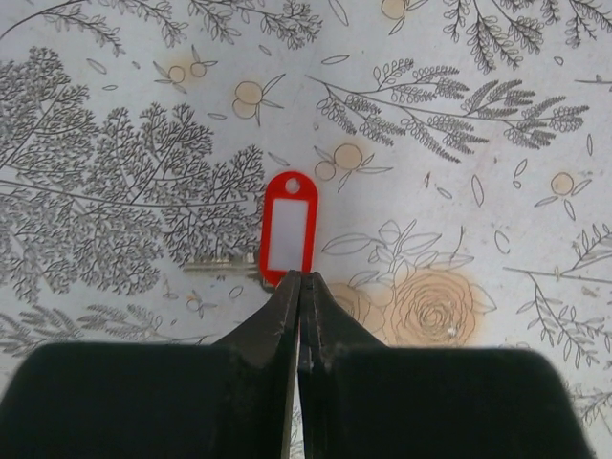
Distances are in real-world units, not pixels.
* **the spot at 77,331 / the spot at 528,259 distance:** 7.9 inches
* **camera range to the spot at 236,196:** 6.1 inches
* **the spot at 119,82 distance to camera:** 5.9 inches
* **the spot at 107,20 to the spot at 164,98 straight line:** 1.5 inches
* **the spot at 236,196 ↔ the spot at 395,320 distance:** 3.4 inches
